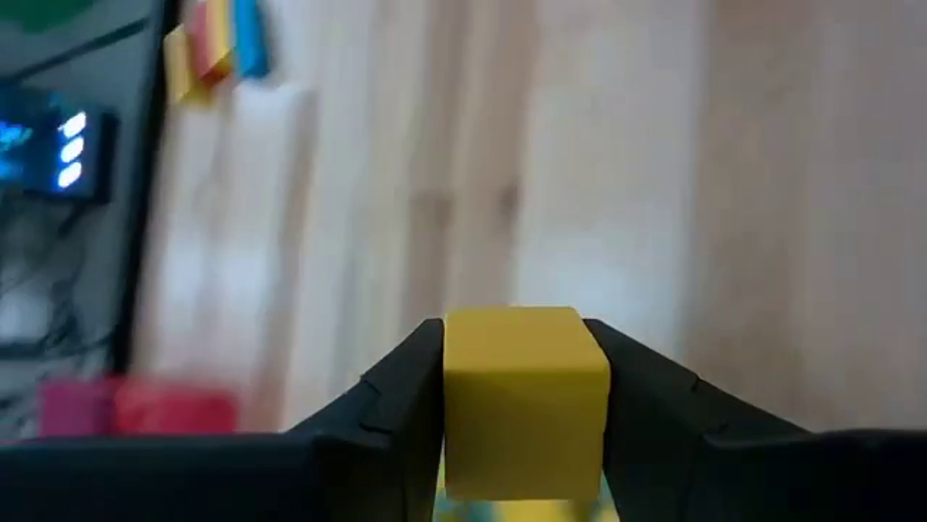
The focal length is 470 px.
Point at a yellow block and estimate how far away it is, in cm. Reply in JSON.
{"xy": [526, 363], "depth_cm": 8.1}
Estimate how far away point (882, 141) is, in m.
0.186
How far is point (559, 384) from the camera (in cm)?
8.0
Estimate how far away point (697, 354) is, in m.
0.212
